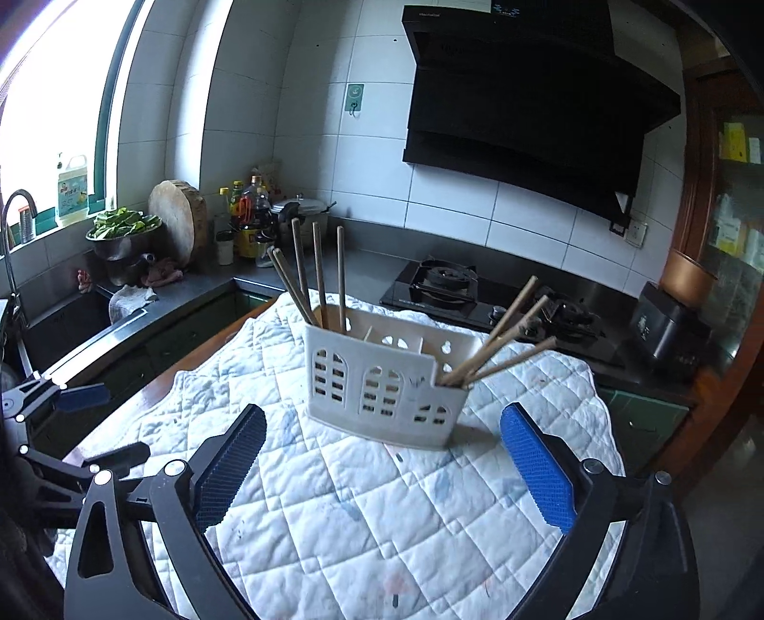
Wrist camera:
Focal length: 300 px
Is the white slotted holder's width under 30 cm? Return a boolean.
True
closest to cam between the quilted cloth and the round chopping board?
quilted cloth
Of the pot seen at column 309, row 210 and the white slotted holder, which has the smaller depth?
white slotted holder
